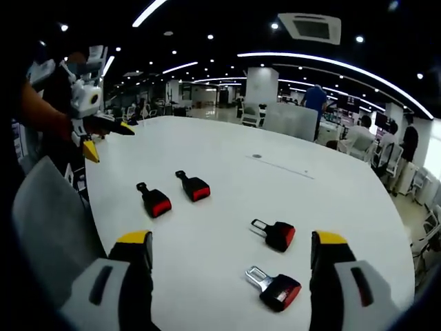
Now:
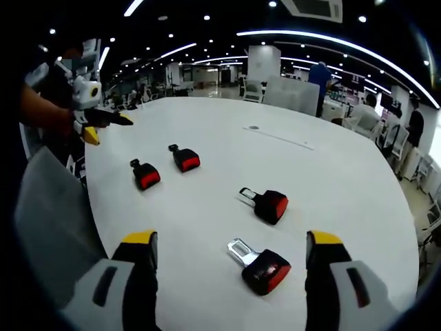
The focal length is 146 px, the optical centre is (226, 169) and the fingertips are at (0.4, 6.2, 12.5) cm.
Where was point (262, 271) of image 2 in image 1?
[278, 292]
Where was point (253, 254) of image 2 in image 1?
[268, 279]
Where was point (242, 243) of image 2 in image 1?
[258, 270]
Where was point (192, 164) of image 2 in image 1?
[203, 194]
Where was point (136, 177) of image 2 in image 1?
[145, 203]
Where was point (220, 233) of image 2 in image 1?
[236, 262]
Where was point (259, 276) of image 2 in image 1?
[276, 297]
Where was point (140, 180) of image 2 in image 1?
[151, 207]
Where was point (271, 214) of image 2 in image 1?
[281, 243]
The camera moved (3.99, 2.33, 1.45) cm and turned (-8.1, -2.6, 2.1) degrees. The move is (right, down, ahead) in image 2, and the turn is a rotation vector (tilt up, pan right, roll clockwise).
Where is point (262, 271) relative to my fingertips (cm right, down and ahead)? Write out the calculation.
In image 1: (278, 292)
Lens distortion: too large to triangulate
Depth ≈ 13.1 cm
Right of the camera ≈ 4.1 cm
Down from the camera ≈ 11.5 cm
Offset = (right, down, depth) − fingertips = (4.1, 11.5, 13.1) − (0.4, 6.2, 12.5) = (3.7, 5.3, 0.6) cm
If I closed now, would that point be between the fingertips? no
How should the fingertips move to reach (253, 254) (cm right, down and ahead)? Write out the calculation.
In image 1: (268, 279)
Lens distortion: too large to triangulate
Depth ≈ 16.7 cm
Right of the camera ≈ 3.6 cm
Down from the camera ≈ 11.2 cm
Offset = (right, down, depth) − fingertips = (3.6, 11.2, 16.7) − (0.4, 6.2, 12.5) = (3.2, 5.0, 4.2) cm
If I closed now, would that point be between the fingertips? no
